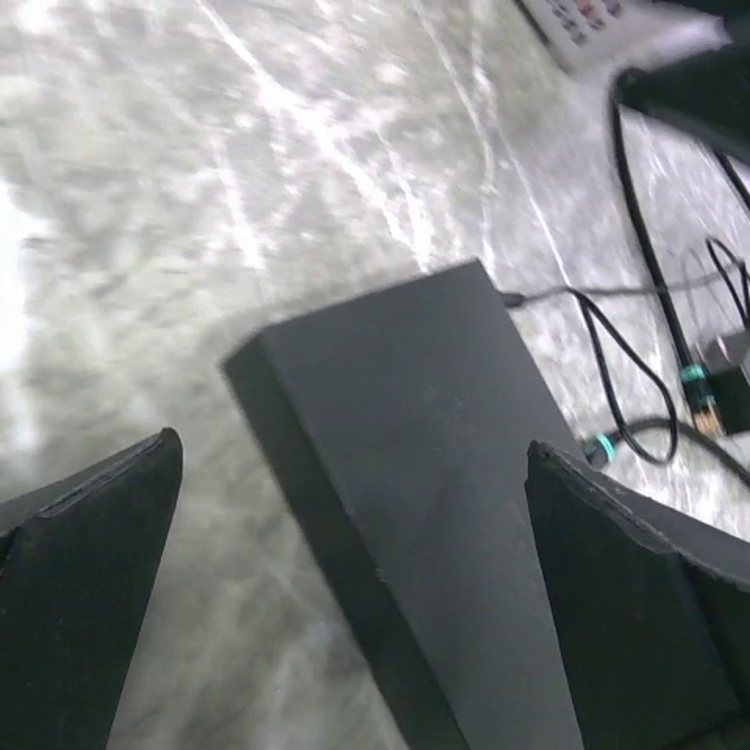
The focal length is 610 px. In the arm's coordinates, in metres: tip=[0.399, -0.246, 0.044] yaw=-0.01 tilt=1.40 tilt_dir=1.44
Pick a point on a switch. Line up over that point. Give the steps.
Switch: pixel (422, 471)
Going straight down, the gripper lands at: (336, 458)
Gap right in the picture ≈ 0.029 m
Gap up in the picture ≈ 0.003 m
Picture right, in the arm's axes = (cos(yaw), sin(yaw)) = (cos(-0.01), sin(-0.01)) = (1.000, -0.010)
Picture up, in the arm's axes = (-sin(yaw), cos(yaw)) = (0.010, 1.000)
Move = gap right * picture right + gap up * picture up = 0.029 * (1.000, -0.010) + 0.003 * (0.010, 1.000) = (0.029, 0.003) m
New position = tip + move = (0.399, -0.246) + (0.029, 0.003) = (0.428, -0.243) m
Distance to move = sqrt(0.029^2 + 0.003^2) = 0.029 m
Lined up before the move (within 0.02 m)? 0.029 >= 0.02, so no
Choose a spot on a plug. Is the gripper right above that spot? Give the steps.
Plug: pixel (599, 452)
Going straight down, the gripper lands at: (336, 458)
Gap right in the picture ≈ 0.142 m
Gap up in the picture ≈ 0.039 m
Picture right, in the arm's axes = (cos(yaw), sin(yaw)) = (cos(-0.01), sin(-0.01)) = (1.000, -0.010)
Picture up, in the arm's axes = (-sin(yaw), cos(yaw)) = (0.010, 1.000)
Move = gap right * picture right + gap up * picture up = 0.142 * (1.000, -0.010) + 0.039 * (0.010, 1.000) = (0.142, 0.038) m
New position = tip + move = (0.399, -0.246) + (0.142, 0.038) = (0.541, -0.208) m
Distance to move = sqrt(0.142^2 + 0.038^2) = 0.147 m
Lined up (within 0.02 m)? 0.147 >= 0.02, so no
